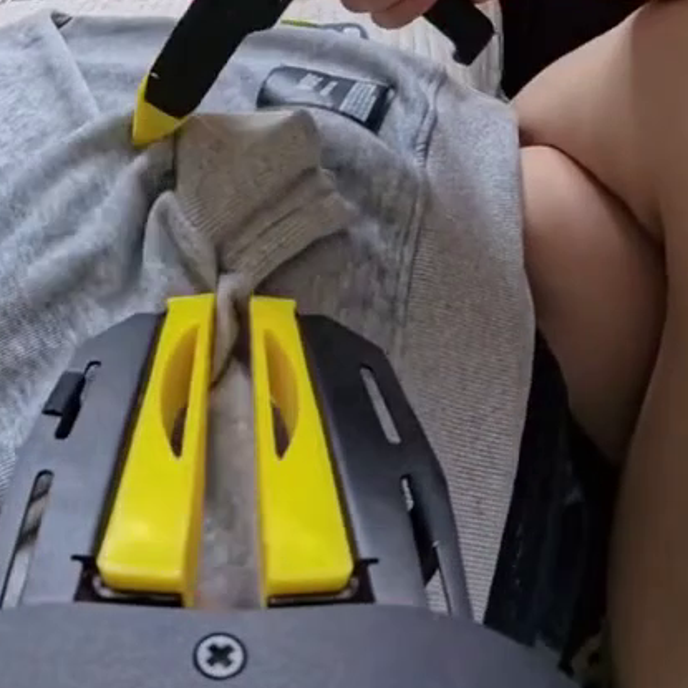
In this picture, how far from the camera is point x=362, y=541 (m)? About 0.072m.
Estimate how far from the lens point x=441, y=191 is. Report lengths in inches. It's about 9.2in away.
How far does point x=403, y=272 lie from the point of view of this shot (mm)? 210mm or so.
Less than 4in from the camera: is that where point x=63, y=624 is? Yes
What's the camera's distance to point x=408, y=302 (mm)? That's 205mm.
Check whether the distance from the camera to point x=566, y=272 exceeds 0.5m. No
